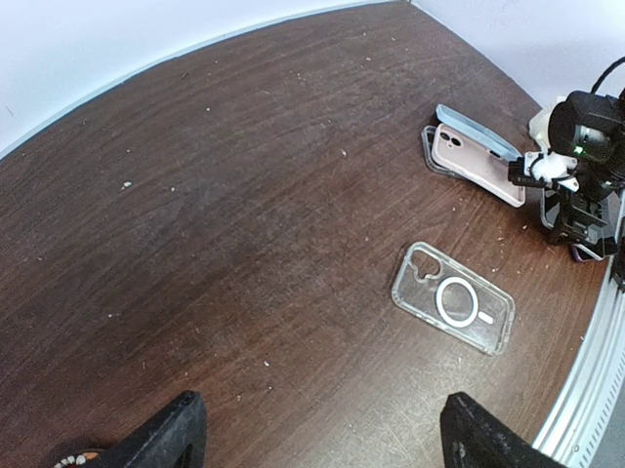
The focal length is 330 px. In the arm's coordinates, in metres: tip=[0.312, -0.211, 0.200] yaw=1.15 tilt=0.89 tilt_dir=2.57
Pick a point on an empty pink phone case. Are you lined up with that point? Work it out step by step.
Empty pink phone case: at (479, 160)
Where the gripper would land if lowered straight down: (283, 400)
Offset right in the picture ~ 0.247 m
Offset up in the picture ~ 0.292 m
Picture right, in the arm's axes = (cos(yaw), sin(yaw)) = (cos(1.15), sin(1.15)) = (0.408, 0.913)
Picture up, in the arm's axes = (-sin(yaw), cos(yaw)) = (-0.913, 0.408)
Move = offset right * picture right + offset up * picture up = 0.247 * (0.408, 0.913) + 0.292 * (-0.913, 0.408) = (-0.166, 0.345) m
New position = tip + move = (0.312, -0.211) + (-0.166, 0.345) = (0.146, 0.134) m
Length of the move = sqrt((-0.166)**2 + 0.345**2) = 0.383 m
Lined up (within 0.02 m)? 0.383 >= 0.02, so no
